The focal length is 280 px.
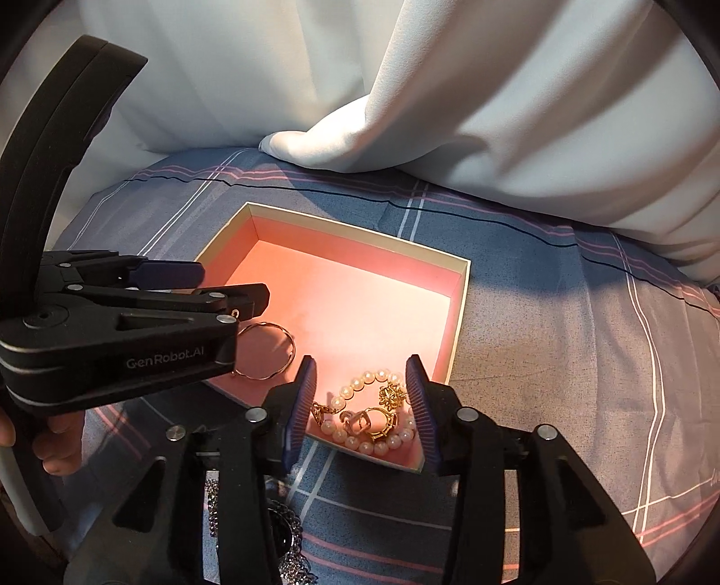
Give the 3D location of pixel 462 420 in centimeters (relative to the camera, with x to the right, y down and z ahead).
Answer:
(3.1, 3.9, 7.4)

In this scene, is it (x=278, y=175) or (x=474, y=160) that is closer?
(x=474, y=160)

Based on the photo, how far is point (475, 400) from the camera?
17.6 centimetres

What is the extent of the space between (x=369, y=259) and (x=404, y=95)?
0.14m

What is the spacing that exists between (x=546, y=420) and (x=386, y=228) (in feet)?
0.78

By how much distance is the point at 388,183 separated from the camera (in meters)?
0.33

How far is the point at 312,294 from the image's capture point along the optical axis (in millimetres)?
236

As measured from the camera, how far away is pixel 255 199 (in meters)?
0.32

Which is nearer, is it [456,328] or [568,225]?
[456,328]

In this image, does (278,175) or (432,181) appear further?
(278,175)

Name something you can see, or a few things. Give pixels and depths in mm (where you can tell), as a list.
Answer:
- bangle [270, 351]
- grey-blue plaid sheet [563, 360]: 183 mm
- box [360, 234]: 216 mm
- pearl bracelet [374, 443]

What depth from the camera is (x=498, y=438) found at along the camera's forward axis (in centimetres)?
6.3

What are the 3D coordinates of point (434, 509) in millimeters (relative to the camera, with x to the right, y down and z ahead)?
(48, 139, 132)

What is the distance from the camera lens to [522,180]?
204 millimetres

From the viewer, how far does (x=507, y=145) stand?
175mm

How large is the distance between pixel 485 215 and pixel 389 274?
0.14 meters

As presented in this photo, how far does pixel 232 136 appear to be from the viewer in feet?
1.29
